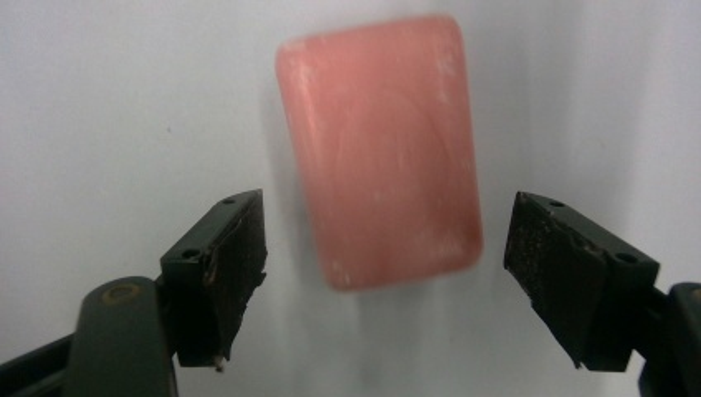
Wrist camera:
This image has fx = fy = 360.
Input: Determine the physical width of the pink soap bar.
Output: 2.0 inches.
Input: Work out how far the pink soap bar is from the camera's viewpoint.
Output: 4.0 inches.
Input: Could you tell me how long the pink soap bar is in the real world?
Output: 3.0 inches.
